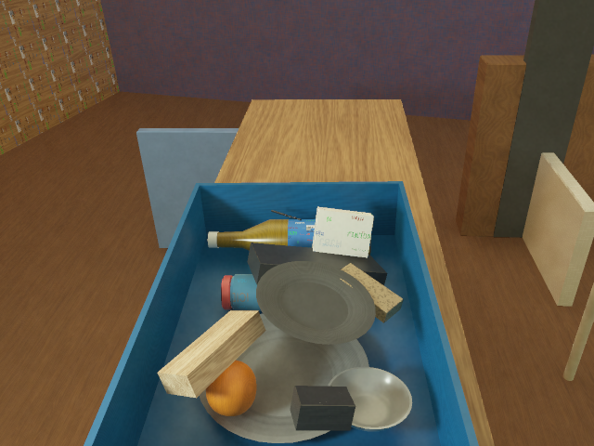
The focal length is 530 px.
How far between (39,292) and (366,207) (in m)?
1.427

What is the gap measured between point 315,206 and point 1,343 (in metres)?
1.269

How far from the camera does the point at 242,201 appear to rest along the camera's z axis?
3.427ft

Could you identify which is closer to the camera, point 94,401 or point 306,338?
point 306,338

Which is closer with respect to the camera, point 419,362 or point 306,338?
point 306,338

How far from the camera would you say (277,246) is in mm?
887

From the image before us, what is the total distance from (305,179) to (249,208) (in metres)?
0.282

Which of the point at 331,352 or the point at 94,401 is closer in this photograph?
the point at 331,352

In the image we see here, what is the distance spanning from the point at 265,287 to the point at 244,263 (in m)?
0.258

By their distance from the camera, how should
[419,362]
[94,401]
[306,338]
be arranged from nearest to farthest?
[306,338], [419,362], [94,401]

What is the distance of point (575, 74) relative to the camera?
179.2cm

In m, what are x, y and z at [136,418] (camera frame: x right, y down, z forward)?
(-0.203, 0.248, 0.677)

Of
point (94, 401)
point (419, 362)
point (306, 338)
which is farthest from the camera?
point (94, 401)

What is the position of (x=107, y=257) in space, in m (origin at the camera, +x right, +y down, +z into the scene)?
(-0.752, 0.138, 2.113)

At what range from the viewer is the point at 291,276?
0.790 m

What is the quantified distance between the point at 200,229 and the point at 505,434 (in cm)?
96.7

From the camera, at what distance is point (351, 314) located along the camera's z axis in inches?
29.48

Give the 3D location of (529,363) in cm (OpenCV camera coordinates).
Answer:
(69.0, 41.7, 157.8)

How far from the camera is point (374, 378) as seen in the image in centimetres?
71.5

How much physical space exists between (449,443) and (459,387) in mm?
76

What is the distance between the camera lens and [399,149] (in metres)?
1.436

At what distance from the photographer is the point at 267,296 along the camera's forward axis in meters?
0.740

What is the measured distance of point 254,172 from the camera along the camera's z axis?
4.402 feet
